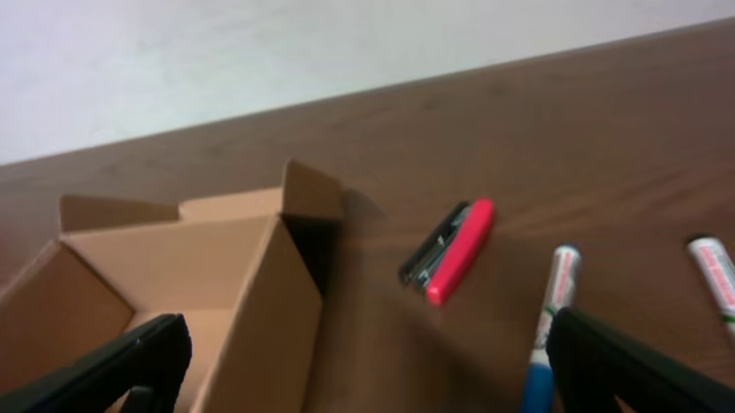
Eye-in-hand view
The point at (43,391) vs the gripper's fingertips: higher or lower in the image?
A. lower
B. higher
A.
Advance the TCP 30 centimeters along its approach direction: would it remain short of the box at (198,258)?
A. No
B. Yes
A.
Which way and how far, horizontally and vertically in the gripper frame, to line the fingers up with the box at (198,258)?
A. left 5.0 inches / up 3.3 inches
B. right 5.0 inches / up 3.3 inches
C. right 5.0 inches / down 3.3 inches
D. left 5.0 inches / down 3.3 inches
D.
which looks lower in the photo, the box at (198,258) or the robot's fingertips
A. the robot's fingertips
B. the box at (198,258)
A.
